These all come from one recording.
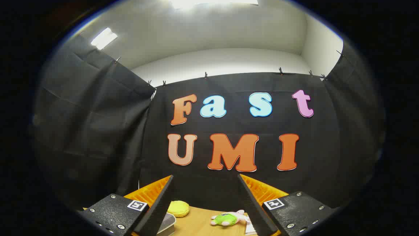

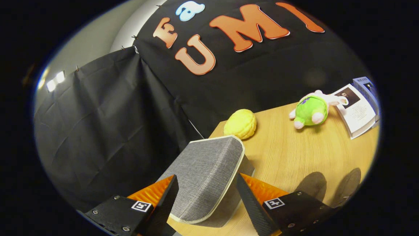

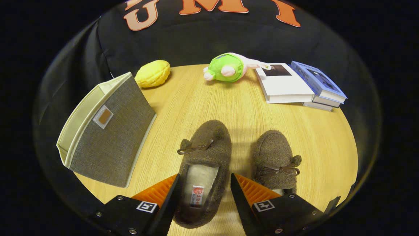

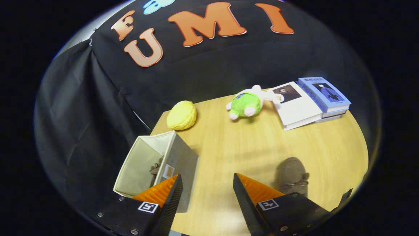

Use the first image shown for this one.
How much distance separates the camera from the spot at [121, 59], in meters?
1.990 m
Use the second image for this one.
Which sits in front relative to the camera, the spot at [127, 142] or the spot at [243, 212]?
the spot at [243, 212]
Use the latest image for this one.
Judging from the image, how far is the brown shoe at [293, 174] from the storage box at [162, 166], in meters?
0.304 m
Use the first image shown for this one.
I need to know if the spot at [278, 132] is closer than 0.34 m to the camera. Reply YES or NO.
NO
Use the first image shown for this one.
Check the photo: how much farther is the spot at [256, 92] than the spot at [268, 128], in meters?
0.153 m
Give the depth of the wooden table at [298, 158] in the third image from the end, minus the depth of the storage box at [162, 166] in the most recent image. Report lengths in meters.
0.039 m
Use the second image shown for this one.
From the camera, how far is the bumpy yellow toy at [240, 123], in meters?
0.492 m
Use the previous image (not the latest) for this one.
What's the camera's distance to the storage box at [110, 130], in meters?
0.169 m
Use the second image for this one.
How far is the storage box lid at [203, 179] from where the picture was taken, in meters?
0.200 m
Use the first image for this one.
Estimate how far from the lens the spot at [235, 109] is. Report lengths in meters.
0.956 m
